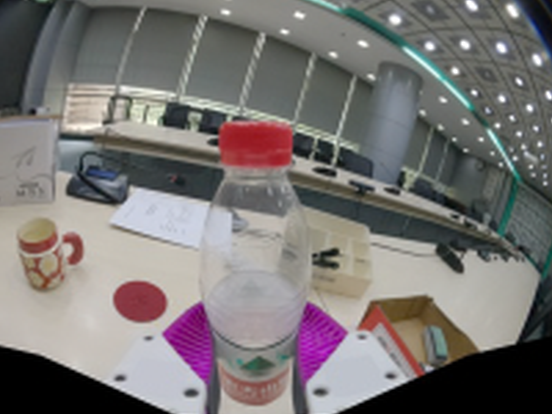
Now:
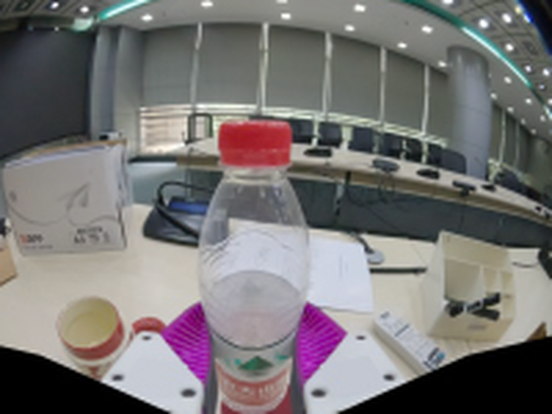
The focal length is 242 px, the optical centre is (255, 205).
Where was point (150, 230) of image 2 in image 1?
[71, 189]
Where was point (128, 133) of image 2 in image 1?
[54, 109]
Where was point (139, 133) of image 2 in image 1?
[63, 110]
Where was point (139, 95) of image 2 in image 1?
[70, 71]
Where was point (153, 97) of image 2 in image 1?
[82, 75]
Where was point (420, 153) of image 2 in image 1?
[330, 155]
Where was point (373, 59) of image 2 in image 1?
[301, 63]
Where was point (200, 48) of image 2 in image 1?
[137, 31]
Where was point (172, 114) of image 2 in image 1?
[96, 94]
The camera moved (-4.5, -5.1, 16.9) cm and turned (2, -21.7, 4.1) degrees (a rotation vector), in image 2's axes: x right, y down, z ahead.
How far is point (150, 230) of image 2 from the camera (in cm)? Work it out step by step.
In image 1: (71, 189)
Lens distortion: too large to triangulate
Estimated depth ≈ 51.9 cm
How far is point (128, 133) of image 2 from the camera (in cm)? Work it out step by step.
In image 1: (54, 109)
Lens distortion: too large to triangulate
Estimated depth ≈ 410.2 cm
